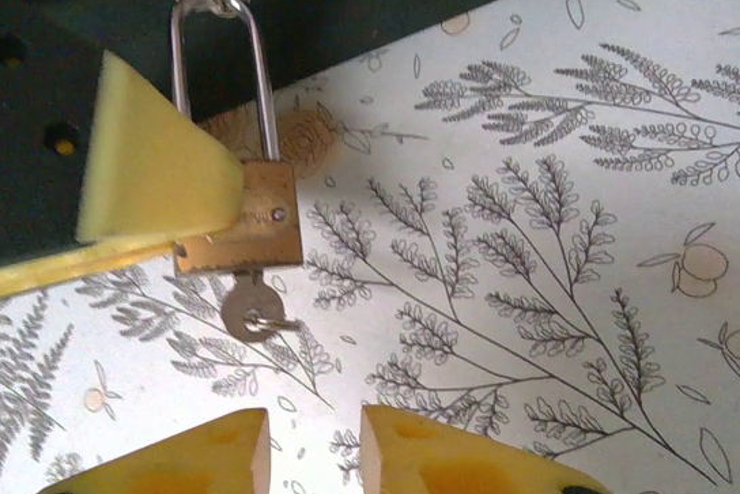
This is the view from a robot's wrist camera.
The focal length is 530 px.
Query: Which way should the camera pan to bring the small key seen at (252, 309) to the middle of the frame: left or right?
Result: left
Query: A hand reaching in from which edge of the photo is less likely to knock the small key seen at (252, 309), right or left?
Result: right
